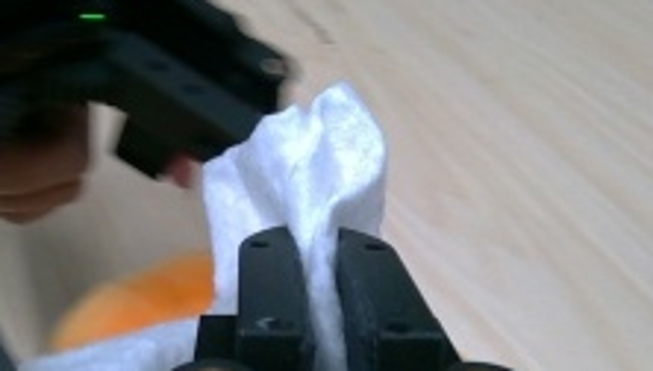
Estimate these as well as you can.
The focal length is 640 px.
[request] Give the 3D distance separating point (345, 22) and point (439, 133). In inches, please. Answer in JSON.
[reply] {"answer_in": 4.4}
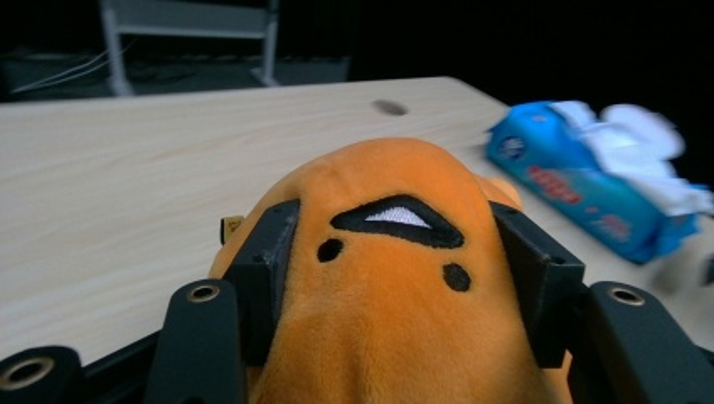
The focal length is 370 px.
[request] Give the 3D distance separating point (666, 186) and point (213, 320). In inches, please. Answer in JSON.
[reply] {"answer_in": 15.4}
